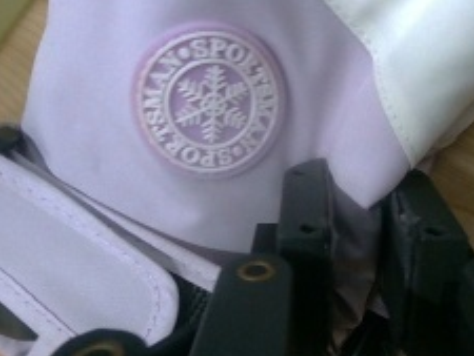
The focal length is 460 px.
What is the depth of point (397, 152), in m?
0.093
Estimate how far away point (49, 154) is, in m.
0.099
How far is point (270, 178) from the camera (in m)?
0.098
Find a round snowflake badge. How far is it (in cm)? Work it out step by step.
Pixel: (209, 100)
Edge pixels: (158, 50), (258, 150)
Span in pixels = √((258 - 158)² + (150 - 50)²) = 141 px
True span ≈ 2.8 cm
Depth = focal length × true span / span in pixels = 460 × 2.8 / 141 = 9.1 cm
